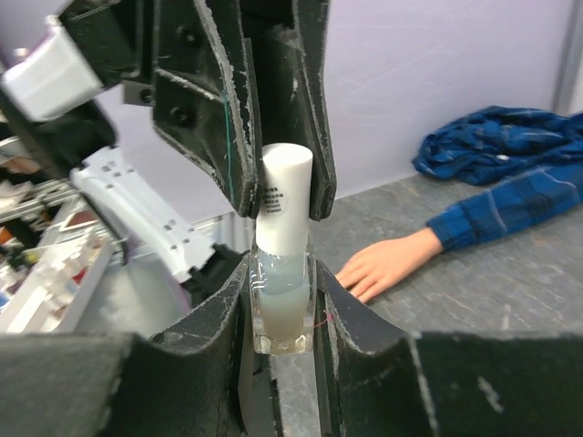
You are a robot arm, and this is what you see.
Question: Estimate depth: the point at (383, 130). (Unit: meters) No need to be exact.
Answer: 0.76 meters

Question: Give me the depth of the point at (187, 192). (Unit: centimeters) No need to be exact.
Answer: 79 centimeters

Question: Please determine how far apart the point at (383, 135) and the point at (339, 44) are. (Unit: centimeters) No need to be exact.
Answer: 22 centimeters

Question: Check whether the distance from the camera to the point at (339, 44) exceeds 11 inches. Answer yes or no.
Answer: yes

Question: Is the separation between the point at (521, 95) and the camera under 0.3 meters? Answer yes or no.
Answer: no

